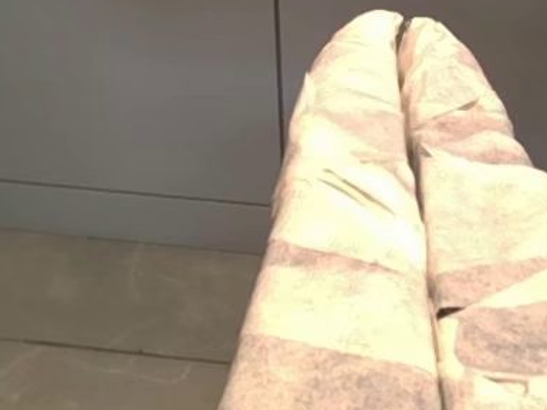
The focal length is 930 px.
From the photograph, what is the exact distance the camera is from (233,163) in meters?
1.051

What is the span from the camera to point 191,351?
3.647 ft

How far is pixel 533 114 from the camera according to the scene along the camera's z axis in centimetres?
91.7

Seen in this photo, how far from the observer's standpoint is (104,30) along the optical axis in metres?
0.899

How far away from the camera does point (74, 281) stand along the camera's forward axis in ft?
3.858

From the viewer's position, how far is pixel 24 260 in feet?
3.918

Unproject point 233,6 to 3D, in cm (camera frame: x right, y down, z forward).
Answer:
(-3.8, -18.6, 85.4)

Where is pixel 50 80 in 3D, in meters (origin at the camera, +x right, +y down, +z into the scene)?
(-0.233, -0.132, 0.968)

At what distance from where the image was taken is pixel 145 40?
2.963ft

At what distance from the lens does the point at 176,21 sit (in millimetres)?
877

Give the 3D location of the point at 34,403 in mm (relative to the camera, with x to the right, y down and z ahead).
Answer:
(-266, 219, 1076)

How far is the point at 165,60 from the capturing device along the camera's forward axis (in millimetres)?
923
